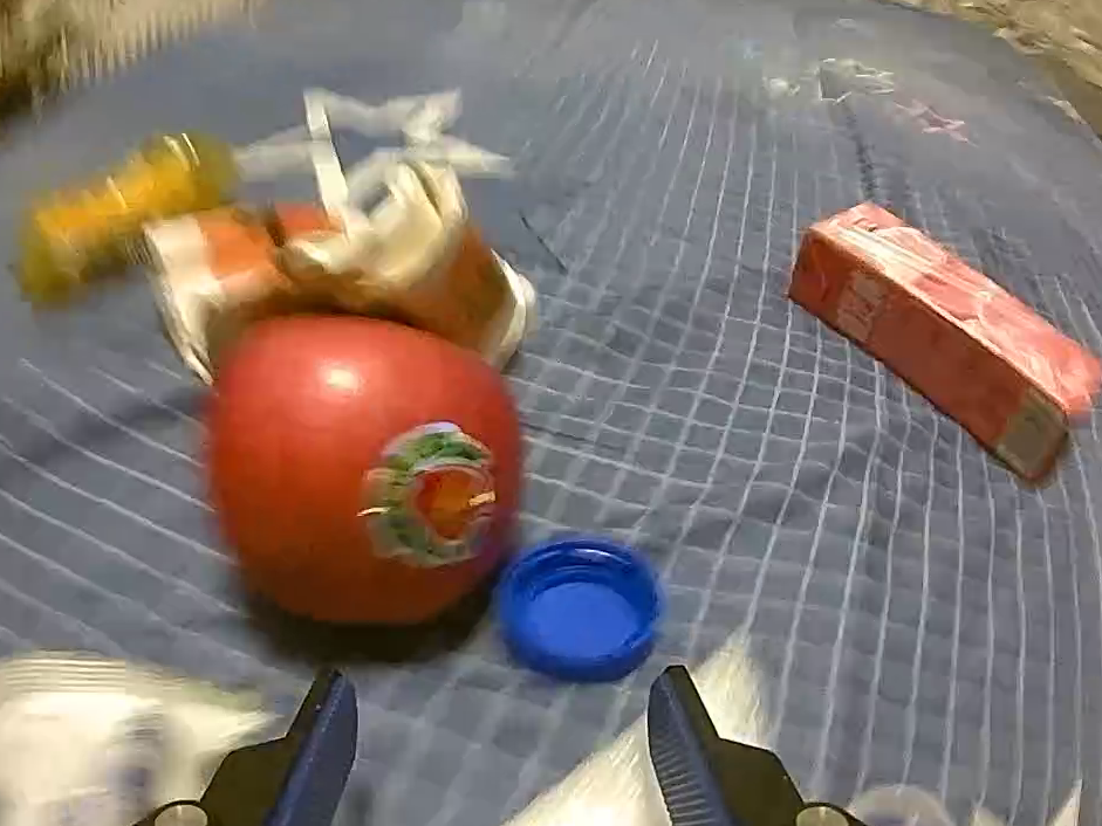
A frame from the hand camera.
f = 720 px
<question>If a crop mistakenly cut the red carton box at (946, 336) out of the photo, which half was kept, right or left?</question>
<answer>left</answer>
<question>Suppose a robot must pull the red carton box at (946, 336), not push it, so it lines up with the image centre. Which side of the red carton box at (946, 336) should the gripper hold, right or left?</question>
<answer>left</answer>
